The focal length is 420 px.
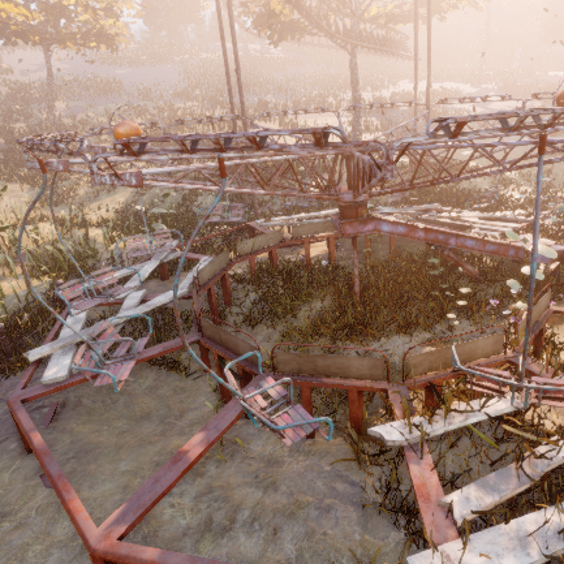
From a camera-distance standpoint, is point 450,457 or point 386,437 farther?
point 450,457

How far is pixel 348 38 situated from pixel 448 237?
77.9 ft

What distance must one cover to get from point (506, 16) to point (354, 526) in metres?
91.9

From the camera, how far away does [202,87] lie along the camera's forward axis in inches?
1822

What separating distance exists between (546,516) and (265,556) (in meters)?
2.78

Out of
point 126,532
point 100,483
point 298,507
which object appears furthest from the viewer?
point 100,483

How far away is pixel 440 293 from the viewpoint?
8.59 m

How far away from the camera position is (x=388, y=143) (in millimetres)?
7431

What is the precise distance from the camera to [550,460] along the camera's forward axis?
399 centimetres

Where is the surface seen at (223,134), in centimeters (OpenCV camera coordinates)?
(-42, -110, 310)

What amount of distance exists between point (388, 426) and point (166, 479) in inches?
95.3

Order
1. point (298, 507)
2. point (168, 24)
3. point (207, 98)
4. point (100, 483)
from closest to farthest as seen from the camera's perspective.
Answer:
1. point (298, 507)
2. point (100, 483)
3. point (207, 98)
4. point (168, 24)

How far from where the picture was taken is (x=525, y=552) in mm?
3258

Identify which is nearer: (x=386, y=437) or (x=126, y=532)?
(x=126, y=532)

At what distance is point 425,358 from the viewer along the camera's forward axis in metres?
5.35

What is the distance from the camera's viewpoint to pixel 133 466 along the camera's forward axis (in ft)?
20.3

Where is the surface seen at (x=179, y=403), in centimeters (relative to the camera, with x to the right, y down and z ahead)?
(-175, 209, 772)

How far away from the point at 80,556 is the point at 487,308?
7.20 m

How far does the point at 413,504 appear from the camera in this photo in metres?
4.65

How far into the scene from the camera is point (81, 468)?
20.8 ft

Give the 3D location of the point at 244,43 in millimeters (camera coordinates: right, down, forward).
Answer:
(-5987, -39258, 66920)

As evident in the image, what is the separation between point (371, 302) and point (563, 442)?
5.22m

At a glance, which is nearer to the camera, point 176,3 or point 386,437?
point 386,437
